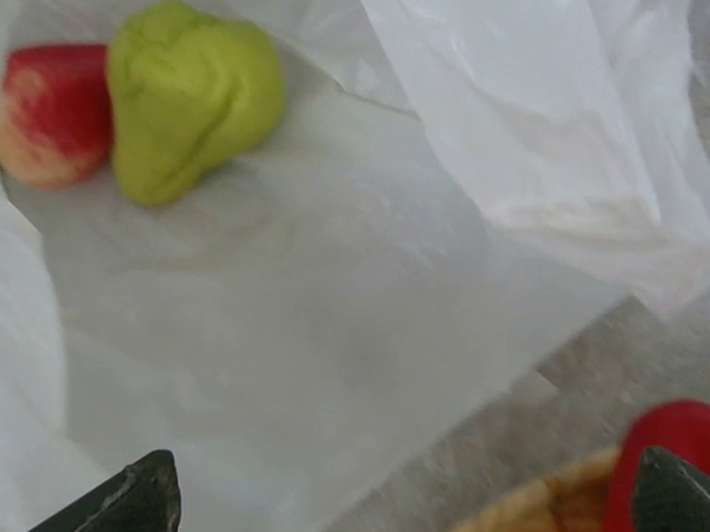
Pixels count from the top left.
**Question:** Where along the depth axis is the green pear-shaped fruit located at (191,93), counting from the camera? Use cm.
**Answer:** 22.2cm

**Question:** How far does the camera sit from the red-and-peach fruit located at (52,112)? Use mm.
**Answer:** 245mm

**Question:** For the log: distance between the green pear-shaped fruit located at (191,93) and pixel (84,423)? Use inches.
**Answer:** 5.5in

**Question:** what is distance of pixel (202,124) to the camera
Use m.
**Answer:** 0.231m

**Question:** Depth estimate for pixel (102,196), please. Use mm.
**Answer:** 275mm

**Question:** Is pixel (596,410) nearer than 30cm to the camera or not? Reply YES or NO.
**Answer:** YES

